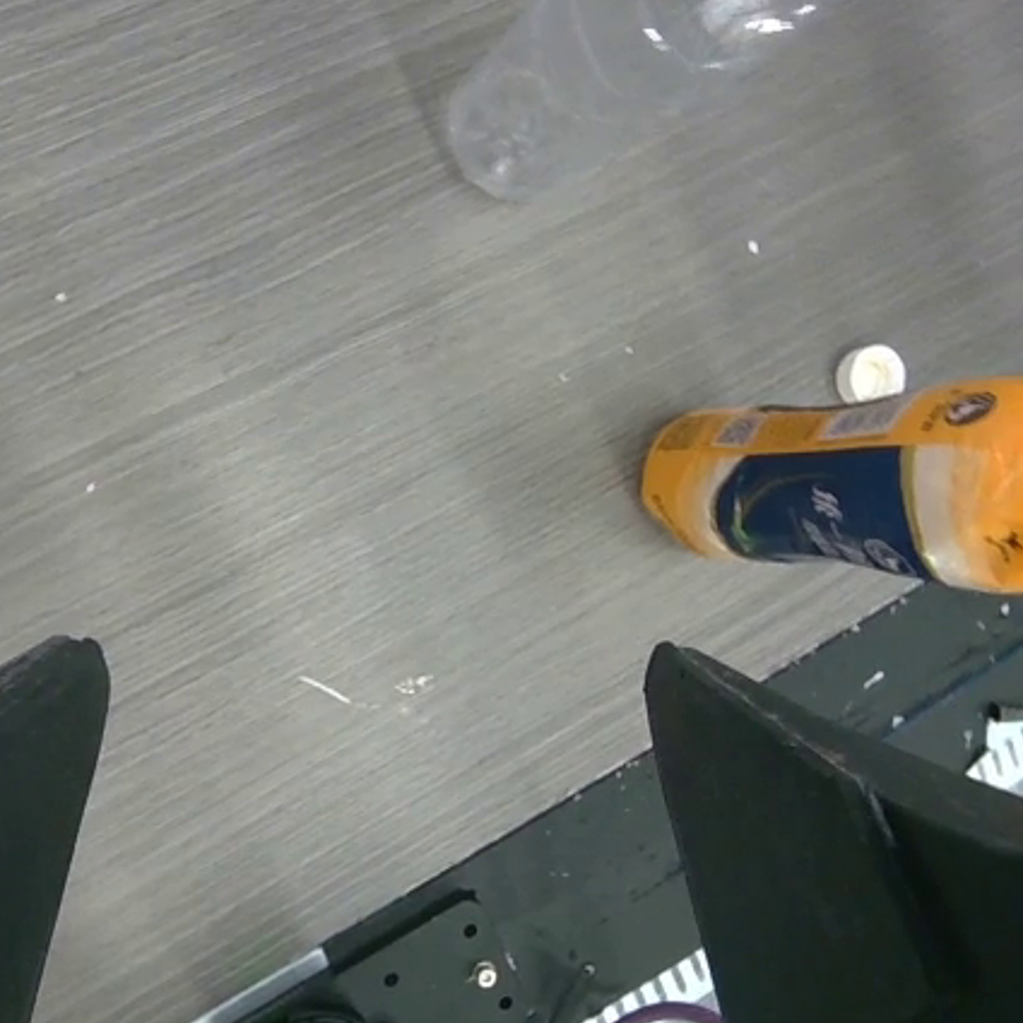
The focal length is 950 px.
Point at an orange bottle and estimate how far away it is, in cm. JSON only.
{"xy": [1000, 482], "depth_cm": 25.7}
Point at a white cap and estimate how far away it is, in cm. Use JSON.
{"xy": [870, 374], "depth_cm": 45.2}
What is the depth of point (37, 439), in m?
0.36
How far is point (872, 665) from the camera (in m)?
0.47
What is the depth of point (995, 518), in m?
0.26
